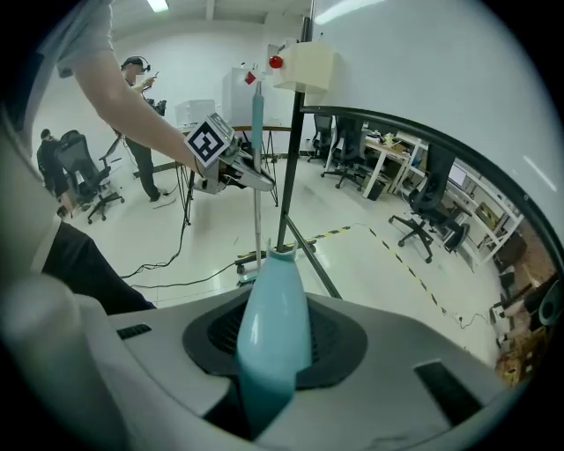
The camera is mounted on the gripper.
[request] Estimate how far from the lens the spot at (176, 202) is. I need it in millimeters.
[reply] The camera is 1319 mm from the spot at (176, 202).
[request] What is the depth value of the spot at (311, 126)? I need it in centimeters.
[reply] Depth: 245.7 cm.
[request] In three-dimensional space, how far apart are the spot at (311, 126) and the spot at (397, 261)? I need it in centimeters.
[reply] I'd say 290.3 cm.
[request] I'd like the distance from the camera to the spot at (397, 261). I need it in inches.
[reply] That's 36.3 in.
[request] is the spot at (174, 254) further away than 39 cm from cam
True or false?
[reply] true
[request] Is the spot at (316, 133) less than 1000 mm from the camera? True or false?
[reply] false
